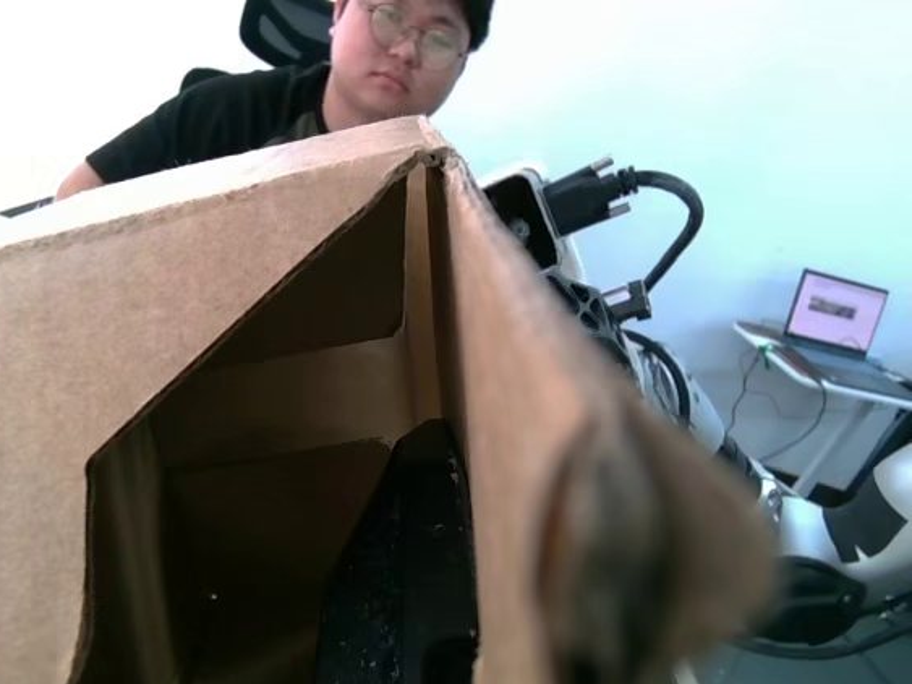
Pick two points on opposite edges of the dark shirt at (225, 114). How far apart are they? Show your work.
Real size ~ 32.9 cm
Edges: (110, 141), (323, 92)
Size in the image = sqrt((323 - 110)**2 + (141 - 92)**2) = 219 px
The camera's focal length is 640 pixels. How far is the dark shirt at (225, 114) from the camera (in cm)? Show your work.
Depth = focal length * real size / size in the image = 640 * 32.9 / 219 = 96.1 cm
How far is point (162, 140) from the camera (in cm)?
94.0
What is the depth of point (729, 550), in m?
0.06
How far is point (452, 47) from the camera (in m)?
0.84
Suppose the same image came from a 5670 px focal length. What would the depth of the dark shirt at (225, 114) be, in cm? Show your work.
Depth = focal length * real size / size in the image = 5670 * 32.9 / 219 = 851.8 cm
